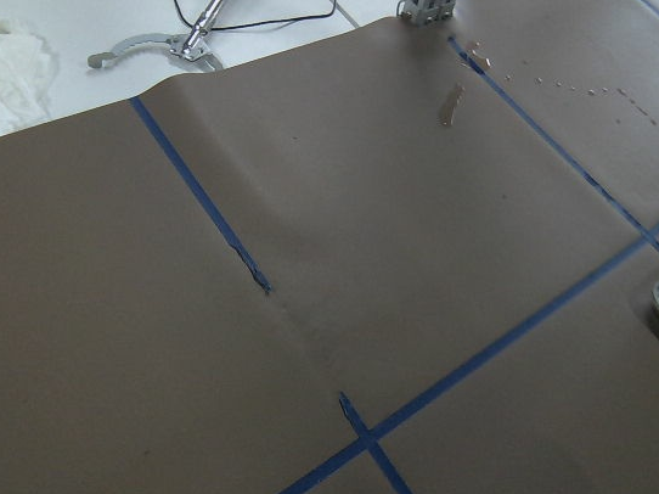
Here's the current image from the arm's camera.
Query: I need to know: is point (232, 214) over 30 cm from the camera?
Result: Yes
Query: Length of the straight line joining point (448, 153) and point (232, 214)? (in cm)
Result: 25.1
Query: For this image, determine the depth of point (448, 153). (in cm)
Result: 62.3
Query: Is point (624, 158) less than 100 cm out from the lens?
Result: Yes
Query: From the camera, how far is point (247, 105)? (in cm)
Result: 60.3
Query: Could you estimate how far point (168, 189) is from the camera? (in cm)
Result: 52.7
